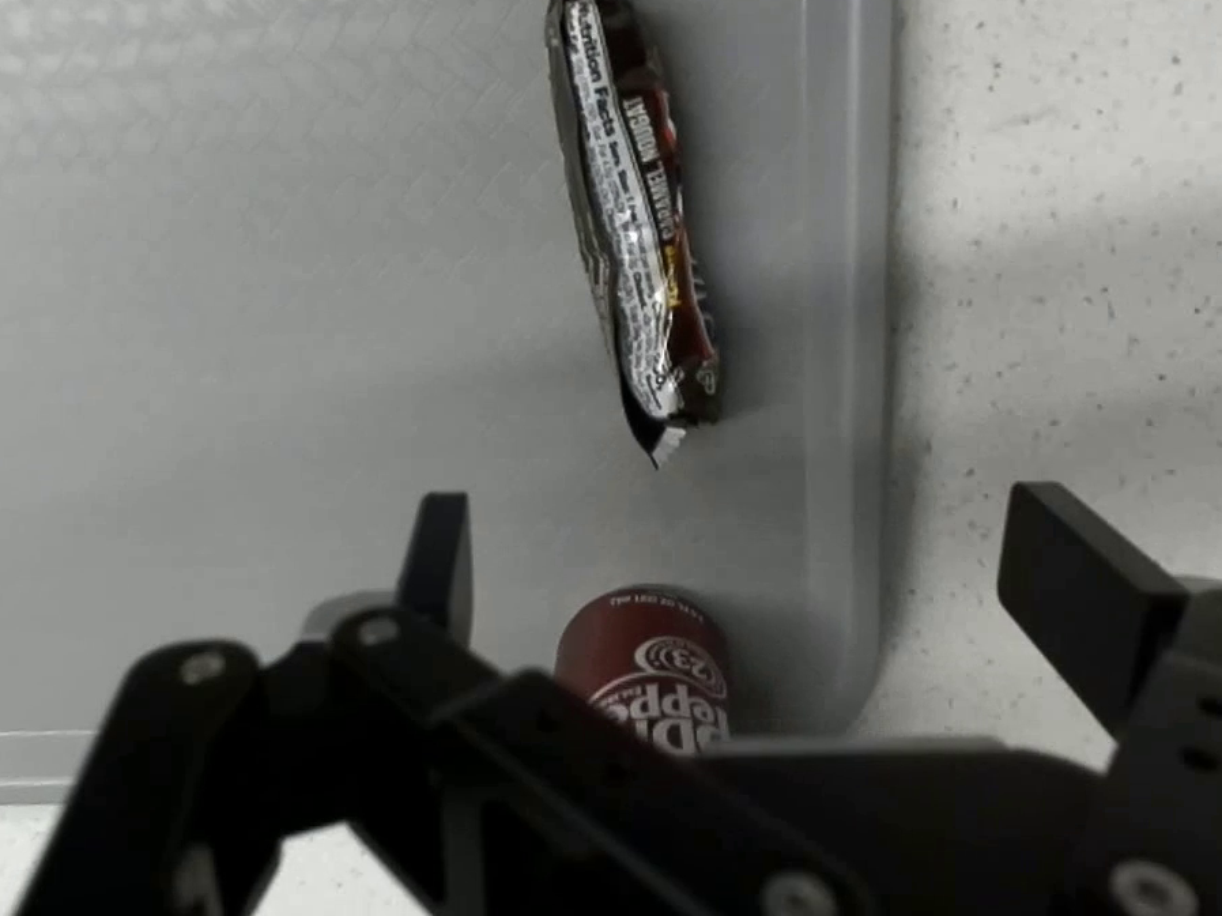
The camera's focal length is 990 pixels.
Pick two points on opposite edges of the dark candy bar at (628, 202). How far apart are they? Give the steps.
Real span ~ 3.0 cm
Edge pixels: (574, 213), (679, 193)
Span in pixels = sqrt((679 - 574)**2 + (213 - 193)**2) = 107 px
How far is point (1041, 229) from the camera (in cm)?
28.1
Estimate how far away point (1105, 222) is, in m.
0.278
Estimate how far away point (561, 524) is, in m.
0.323
